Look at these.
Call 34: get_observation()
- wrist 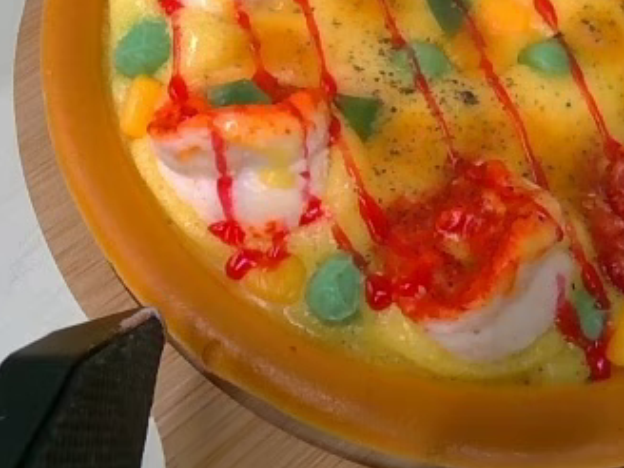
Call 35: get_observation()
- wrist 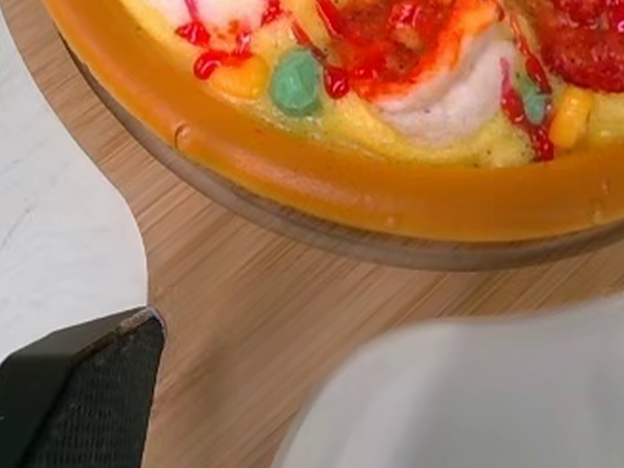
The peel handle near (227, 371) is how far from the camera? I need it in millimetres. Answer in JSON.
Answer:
{"result_mm": 142}
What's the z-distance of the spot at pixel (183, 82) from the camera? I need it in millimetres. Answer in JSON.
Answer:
{"result_mm": 138}
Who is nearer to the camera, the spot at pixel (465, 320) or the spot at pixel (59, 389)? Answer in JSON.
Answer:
{"result": "spot at pixel (59, 389)"}
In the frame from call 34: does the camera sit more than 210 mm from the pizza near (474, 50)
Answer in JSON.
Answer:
{"result": false}
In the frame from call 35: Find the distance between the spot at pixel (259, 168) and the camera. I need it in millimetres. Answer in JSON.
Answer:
{"result_mm": 131}
